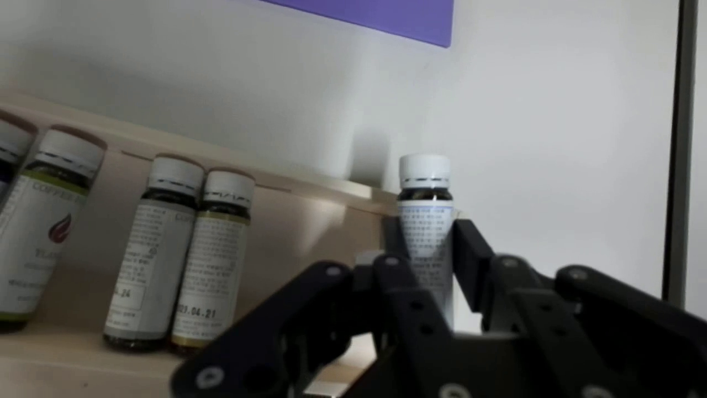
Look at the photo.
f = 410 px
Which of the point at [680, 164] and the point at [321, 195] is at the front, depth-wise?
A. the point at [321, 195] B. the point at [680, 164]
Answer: A.
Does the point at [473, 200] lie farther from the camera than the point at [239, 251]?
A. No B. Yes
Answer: B.
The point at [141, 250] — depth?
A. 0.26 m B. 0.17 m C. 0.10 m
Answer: B.
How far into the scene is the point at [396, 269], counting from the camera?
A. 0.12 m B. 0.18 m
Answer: A.
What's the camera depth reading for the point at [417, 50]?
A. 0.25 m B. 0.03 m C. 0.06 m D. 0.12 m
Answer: A.
